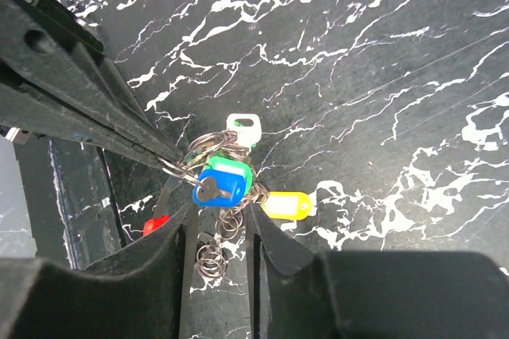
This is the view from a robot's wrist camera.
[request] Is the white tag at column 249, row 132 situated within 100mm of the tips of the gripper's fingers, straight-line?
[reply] yes
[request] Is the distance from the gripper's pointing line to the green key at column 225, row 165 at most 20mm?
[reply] yes
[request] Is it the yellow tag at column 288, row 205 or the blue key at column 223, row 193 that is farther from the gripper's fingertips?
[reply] the yellow tag
